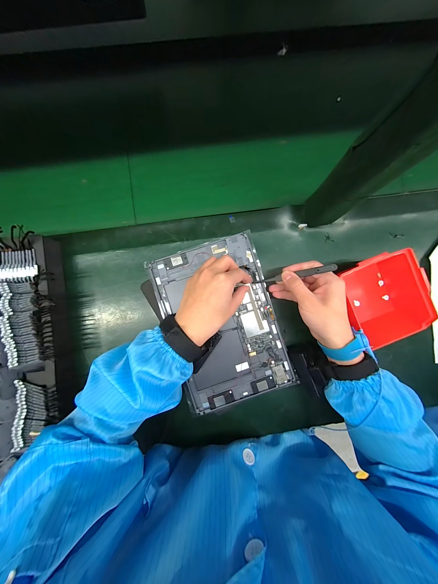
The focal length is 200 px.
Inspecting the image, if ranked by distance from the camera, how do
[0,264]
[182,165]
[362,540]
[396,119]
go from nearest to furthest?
[396,119]
[362,540]
[0,264]
[182,165]

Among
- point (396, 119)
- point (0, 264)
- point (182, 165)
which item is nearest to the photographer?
point (396, 119)

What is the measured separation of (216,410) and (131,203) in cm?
38.2

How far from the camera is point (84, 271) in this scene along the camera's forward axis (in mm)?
349

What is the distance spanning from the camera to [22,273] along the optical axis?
0.298m

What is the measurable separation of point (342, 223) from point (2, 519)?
556 millimetres

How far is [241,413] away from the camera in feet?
1.334

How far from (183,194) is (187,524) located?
17.57 inches

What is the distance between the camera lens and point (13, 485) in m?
0.194

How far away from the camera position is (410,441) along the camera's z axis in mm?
250

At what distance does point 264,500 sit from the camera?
25.7 centimetres

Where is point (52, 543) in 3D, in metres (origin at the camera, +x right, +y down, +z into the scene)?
(-0.129, 0.194, 0.156)

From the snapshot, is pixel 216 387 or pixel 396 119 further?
pixel 216 387

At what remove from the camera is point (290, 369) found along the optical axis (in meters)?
0.326

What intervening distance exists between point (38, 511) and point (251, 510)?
215 millimetres

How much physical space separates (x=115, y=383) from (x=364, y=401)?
309 mm

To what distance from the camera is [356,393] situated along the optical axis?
26.6cm

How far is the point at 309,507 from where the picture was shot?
0.790 feet

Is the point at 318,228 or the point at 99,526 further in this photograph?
the point at 318,228

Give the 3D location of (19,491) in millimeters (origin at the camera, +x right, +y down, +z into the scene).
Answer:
(-193, 193, 195)

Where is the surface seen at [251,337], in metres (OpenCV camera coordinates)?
(0.053, 0.073, 0.325)

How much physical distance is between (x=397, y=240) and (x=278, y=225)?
223 millimetres

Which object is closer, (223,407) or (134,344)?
(134,344)
